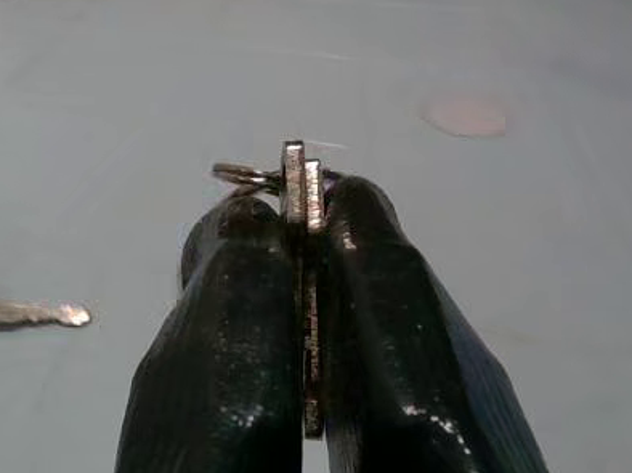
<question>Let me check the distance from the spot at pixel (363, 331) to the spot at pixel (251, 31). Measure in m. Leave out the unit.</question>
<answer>0.413</answer>
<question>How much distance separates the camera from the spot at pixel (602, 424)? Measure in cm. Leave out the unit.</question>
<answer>21.7</answer>
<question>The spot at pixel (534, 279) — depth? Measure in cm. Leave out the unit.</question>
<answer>26.6</answer>
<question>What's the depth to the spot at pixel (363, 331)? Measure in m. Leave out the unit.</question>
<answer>0.067</answer>
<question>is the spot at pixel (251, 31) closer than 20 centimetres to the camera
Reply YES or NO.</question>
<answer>NO</answer>
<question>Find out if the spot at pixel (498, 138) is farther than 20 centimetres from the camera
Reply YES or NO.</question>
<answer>YES</answer>
